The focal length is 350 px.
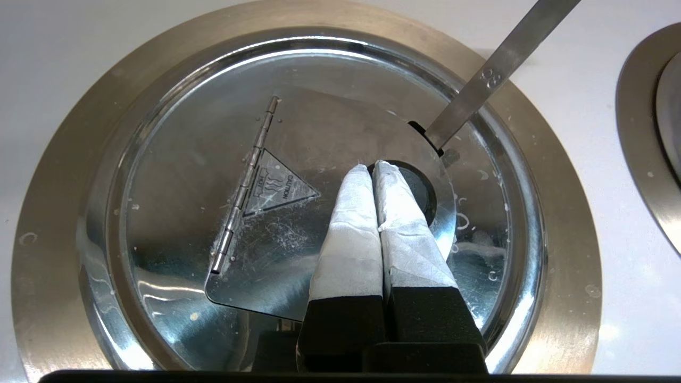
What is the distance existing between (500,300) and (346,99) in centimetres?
14.5

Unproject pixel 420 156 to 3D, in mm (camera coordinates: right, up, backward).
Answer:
(48, 24, -206)

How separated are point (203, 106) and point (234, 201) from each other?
6.5 centimetres

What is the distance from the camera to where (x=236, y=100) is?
0.681 ft

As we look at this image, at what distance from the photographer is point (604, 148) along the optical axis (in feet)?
0.749

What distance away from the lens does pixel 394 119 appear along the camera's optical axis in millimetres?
214

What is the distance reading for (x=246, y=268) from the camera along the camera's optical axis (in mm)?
171

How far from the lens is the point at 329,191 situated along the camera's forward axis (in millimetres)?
192

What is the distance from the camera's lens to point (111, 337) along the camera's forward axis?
0.148m

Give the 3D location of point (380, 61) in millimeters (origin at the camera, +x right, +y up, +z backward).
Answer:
(26, 91, -230)

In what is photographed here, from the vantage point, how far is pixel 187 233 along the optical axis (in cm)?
17.4

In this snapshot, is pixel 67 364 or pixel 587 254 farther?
pixel 587 254

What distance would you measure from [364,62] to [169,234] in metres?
0.159

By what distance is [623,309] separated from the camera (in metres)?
0.186

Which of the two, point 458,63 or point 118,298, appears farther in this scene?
point 458,63

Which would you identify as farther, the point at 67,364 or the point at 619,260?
the point at 619,260

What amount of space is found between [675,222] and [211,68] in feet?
0.983
